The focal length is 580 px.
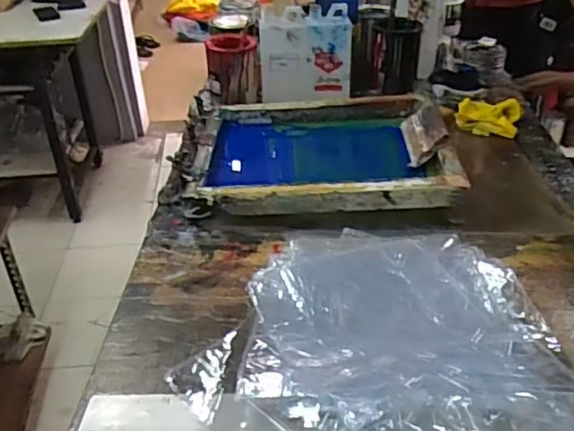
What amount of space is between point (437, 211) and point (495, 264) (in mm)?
176

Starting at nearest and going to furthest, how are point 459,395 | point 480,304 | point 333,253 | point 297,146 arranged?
point 459,395 < point 480,304 < point 333,253 < point 297,146

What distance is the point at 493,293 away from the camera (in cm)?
75.7

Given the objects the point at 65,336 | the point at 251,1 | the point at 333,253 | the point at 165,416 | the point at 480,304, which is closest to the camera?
the point at 165,416

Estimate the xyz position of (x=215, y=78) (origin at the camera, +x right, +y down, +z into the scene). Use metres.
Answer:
(-0.163, -0.311, 1.319)

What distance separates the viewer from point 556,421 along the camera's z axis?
0.571 metres

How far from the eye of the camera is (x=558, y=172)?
108.7cm

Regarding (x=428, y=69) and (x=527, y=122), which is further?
(x=428, y=69)

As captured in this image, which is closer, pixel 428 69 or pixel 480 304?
pixel 480 304

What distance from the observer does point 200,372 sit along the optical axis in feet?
2.245

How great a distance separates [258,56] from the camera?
1.336m

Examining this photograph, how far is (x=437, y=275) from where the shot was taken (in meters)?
0.770

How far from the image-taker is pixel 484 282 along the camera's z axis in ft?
2.528

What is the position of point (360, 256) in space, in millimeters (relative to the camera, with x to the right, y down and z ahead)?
(103, 58, 812)

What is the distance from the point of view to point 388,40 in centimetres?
132.3

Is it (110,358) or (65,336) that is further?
(65,336)

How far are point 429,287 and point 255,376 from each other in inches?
10.25

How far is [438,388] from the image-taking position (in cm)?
55.2

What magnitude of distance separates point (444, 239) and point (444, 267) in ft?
0.230

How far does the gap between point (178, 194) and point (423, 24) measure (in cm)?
76.7

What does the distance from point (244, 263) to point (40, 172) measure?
6.487 feet

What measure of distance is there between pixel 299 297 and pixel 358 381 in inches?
7.27

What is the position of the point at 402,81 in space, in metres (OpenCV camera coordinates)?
(0.273, -0.318, 1.378)
